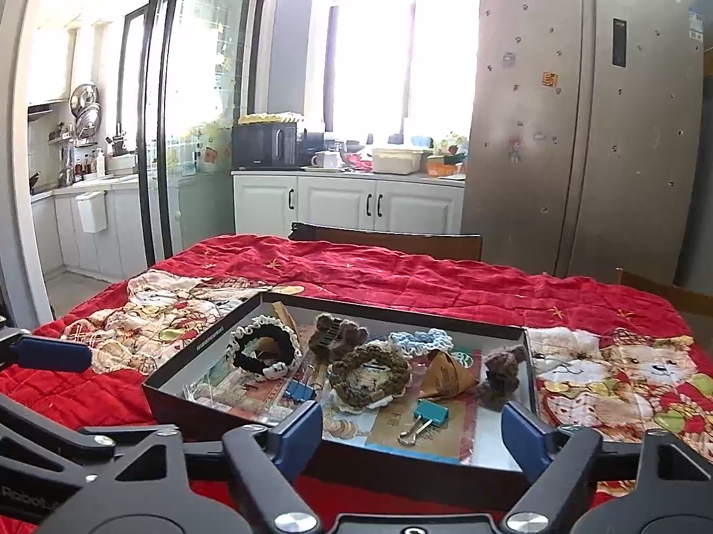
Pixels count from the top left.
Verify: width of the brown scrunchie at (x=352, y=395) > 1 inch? yes
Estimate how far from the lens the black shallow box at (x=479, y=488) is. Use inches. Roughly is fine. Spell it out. nine inches
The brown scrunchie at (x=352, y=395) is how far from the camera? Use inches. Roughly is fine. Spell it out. thirteen inches
